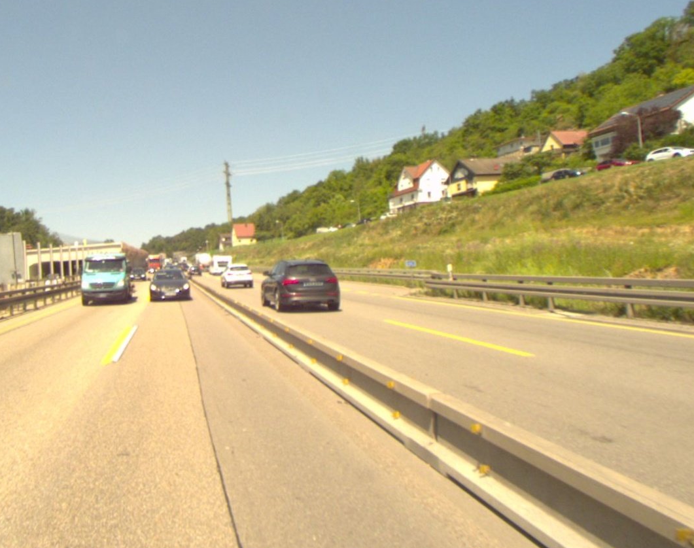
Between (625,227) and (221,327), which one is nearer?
(221,327)

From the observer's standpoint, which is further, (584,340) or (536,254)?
(536,254)

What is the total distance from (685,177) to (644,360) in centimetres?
4910

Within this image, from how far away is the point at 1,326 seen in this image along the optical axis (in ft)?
52.0

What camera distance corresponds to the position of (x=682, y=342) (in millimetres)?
12608

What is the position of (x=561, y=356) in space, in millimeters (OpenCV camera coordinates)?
(3136, 1312, 11013)

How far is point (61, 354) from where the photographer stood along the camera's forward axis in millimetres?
10617

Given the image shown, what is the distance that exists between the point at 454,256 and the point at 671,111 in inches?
2128

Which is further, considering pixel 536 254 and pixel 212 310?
pixel 536 254

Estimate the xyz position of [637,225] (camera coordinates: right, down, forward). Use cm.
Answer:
(1928, -351, 5109)

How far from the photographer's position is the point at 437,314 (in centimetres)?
1829

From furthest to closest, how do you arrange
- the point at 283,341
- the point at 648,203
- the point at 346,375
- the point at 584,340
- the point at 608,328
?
the point at 648,203 → the point at 608,328 → the point at 584,340 → the point at 283,341 → the point at 346,375

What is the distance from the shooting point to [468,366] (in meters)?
9.83

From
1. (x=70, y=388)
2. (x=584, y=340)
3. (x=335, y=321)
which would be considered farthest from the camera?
(x=335, y=321)

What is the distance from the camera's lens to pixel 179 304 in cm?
2379

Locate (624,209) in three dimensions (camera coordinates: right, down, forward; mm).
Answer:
(20688, -5189, 56955)

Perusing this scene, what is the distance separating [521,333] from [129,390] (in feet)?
29.4

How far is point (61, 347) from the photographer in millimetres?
11454

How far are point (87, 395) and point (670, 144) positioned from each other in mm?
82144

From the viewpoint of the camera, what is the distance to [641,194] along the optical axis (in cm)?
5699

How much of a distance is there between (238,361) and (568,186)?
2412 inches

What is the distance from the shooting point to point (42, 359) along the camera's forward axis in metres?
10.0

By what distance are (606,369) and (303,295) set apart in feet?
27.2
